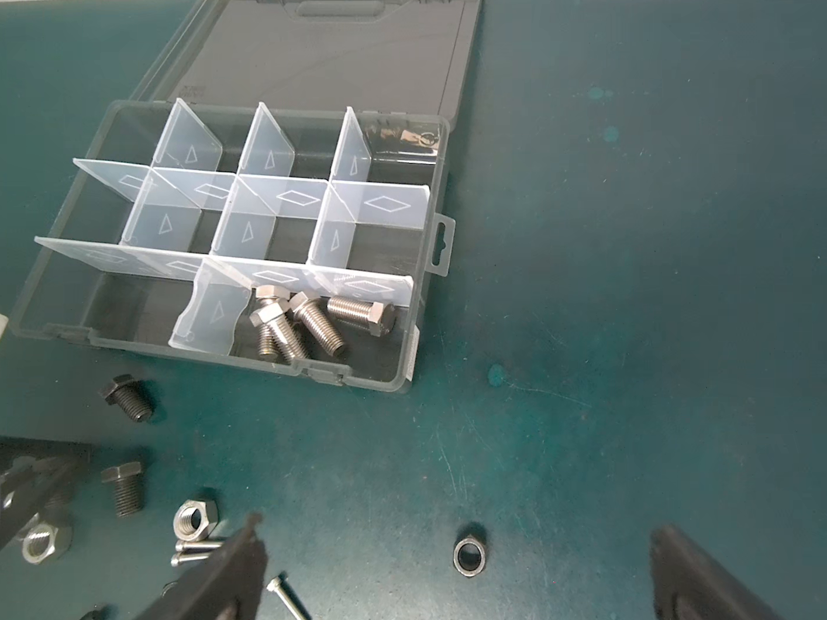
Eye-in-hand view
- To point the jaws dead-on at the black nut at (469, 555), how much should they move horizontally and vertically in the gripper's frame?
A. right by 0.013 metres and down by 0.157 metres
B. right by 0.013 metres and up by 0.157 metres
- A
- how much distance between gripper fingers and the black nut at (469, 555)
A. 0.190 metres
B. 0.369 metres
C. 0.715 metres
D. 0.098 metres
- A
